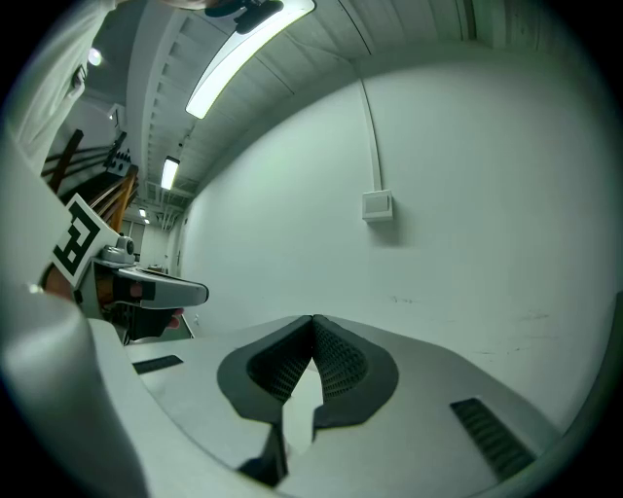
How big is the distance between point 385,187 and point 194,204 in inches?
126.29

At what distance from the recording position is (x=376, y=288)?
1.329 feet

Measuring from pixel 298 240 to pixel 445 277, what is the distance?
516 mm

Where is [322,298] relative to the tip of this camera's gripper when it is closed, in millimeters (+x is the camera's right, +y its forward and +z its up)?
(43, 395, -131)

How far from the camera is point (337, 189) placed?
0.54 m

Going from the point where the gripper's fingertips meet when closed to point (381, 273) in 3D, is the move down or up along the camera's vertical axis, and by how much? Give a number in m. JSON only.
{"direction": "down", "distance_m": 0.029}

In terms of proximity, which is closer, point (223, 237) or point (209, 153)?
point (223, 237)

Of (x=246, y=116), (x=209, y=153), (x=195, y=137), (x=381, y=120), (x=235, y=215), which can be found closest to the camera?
(x=381, y=120)

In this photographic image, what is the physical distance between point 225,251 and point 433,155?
4.247ft

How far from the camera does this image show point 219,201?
1.33 m

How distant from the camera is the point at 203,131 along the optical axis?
138.8 centimetres

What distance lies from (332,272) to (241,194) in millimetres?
936

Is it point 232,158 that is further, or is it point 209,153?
point 209,153

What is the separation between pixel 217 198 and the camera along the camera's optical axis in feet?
4.56

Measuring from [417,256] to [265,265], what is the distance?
0.63m

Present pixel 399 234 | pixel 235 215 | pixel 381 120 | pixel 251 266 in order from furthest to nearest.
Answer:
pixel 235 215, pixel 251 266, pixel 381 120, pixel 399 234

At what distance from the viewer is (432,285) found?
318 millimetres

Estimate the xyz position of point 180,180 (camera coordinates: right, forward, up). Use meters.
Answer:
(-2.794, 2.347, 1.390)

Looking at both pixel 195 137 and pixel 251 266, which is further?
pixel 195 137

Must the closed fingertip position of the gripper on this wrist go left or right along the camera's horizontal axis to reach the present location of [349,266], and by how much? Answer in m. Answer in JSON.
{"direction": "right", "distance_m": 0.127}

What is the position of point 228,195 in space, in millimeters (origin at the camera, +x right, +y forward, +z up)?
(-768, 1201, 456)

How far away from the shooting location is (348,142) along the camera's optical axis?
537 mm

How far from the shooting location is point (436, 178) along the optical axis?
340 mm

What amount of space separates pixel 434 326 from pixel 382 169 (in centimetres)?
50.3

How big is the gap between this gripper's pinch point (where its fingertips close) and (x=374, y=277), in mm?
363

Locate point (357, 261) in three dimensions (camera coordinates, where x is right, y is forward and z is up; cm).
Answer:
(14.2, 45.1, -4.8)

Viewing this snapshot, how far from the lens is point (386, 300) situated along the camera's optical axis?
1.253ft
